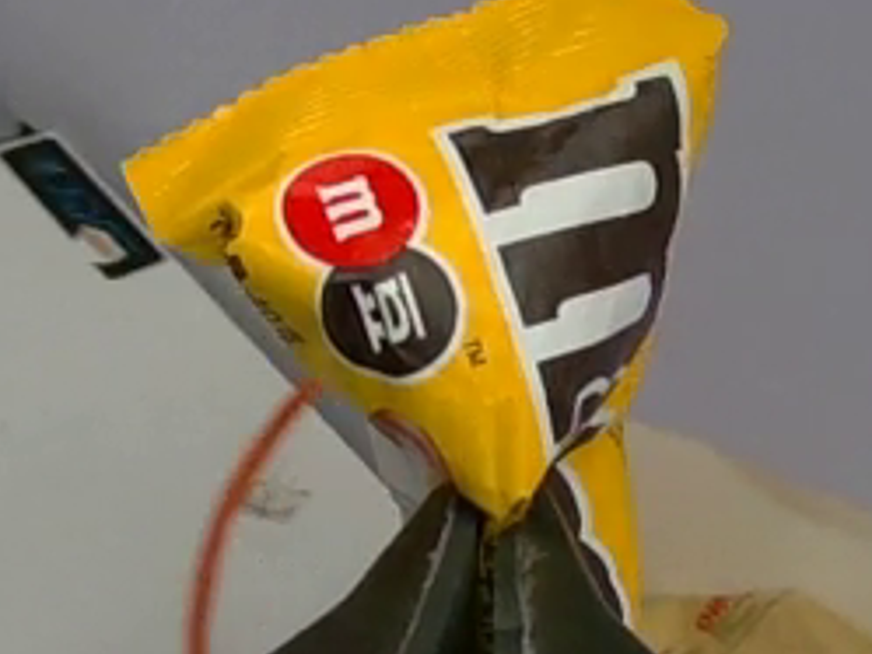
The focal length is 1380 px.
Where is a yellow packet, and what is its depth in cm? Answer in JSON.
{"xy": [492, 264], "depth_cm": 12.9}
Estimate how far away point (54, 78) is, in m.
0.726
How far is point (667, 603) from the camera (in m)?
0.372
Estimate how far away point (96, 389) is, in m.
0.641
